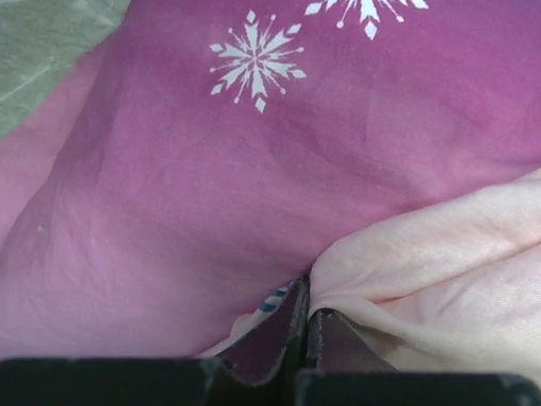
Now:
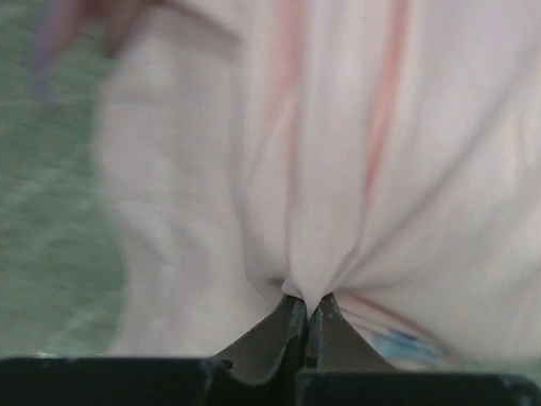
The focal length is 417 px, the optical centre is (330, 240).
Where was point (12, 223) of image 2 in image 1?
out of view
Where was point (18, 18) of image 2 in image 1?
out of view
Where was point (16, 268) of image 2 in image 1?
out of view
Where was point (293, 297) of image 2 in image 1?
on the gripper
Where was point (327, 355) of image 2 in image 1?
on the gripper
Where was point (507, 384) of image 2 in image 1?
on the gripper
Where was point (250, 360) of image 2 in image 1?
on the gripper
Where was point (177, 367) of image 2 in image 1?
on the gripper
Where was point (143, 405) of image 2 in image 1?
on the gripper
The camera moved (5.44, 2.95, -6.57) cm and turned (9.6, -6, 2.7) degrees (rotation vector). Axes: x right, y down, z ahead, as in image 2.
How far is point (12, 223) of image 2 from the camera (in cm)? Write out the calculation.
Same point in image 1: out of view, so can't triangulate
Estimated depth ≈ 32.2 cm
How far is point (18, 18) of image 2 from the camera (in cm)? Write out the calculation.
Same point in image 1: out of view, so can't triangulate
Estimated depth ≈ 34.3 cm
